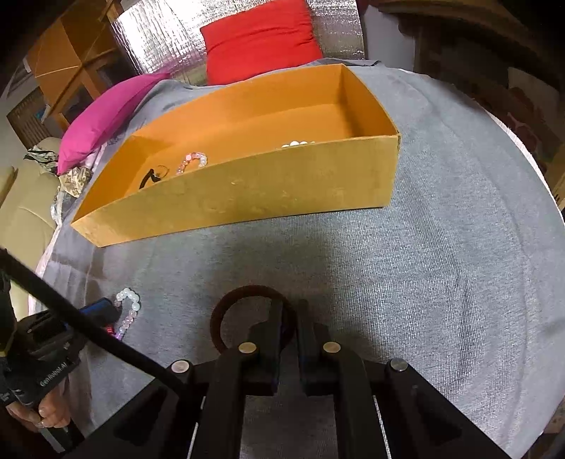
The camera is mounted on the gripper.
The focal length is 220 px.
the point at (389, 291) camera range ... 12.0 centimetres.
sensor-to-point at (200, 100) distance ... 24.0 centimetres.
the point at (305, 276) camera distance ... 13.8 centimetres.
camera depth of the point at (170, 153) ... 29.2 centimetres.
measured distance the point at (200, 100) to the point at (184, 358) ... 31.6 centimetres.
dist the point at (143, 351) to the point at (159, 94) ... 68.2 centimetres.
